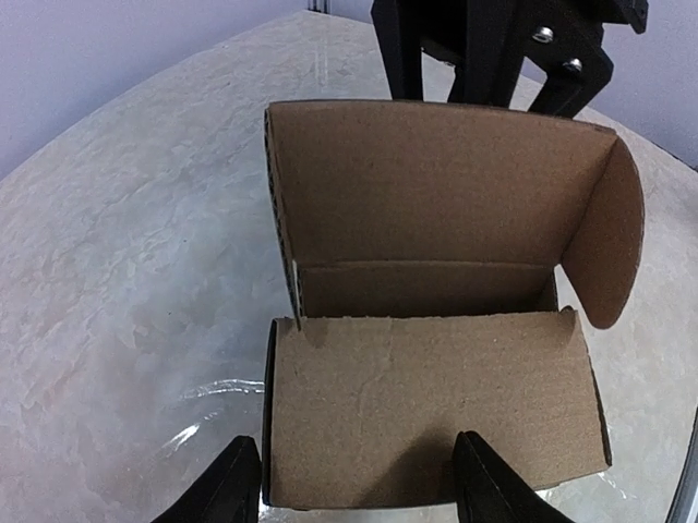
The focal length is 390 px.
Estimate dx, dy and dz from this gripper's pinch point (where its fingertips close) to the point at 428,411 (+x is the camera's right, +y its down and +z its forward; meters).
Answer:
(0.021, -0.008, 0.008)

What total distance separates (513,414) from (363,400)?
45mm

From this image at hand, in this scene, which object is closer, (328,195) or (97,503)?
(328,195)

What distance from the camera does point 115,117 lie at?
1.279ft

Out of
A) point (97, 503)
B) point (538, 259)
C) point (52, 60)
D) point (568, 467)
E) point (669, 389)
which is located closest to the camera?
point (568, 467)

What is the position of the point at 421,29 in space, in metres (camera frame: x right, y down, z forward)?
(0.030, -0.099, 0.142)

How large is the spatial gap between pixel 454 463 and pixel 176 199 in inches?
11.51

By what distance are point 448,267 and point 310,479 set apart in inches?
3.10

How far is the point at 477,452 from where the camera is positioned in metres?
0.079

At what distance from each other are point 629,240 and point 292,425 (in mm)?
111

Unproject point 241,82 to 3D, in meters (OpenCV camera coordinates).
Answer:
(-0.132, -0.218, 0.420)

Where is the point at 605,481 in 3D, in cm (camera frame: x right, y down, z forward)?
(15.4, 13.2, 17.0)

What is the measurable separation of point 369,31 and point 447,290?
537 millimetres

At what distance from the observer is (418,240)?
117mm

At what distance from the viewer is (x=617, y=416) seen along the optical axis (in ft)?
0.634

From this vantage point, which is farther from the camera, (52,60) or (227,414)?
(52,60)

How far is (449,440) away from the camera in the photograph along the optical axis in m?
0.098

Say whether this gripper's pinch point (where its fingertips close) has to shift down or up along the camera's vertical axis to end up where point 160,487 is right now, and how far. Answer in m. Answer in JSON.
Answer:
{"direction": "down", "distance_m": 0.075}

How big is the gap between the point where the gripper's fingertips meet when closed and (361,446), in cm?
0.3

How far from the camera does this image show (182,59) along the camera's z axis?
1.638 feet

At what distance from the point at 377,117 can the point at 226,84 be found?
0.404m

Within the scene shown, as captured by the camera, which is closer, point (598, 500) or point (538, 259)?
point (538, 259)

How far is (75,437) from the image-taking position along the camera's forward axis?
182 millimetres

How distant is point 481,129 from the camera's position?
0.094m

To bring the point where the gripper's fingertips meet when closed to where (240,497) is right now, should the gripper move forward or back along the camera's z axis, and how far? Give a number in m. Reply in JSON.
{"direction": "back", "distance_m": 0.018}

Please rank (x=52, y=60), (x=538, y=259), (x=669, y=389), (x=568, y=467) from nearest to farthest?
(x=568, y=467) < (x=538, y=259) < (x=669, y=389) < (x=52, y=60)

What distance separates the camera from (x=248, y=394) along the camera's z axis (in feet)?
0.681
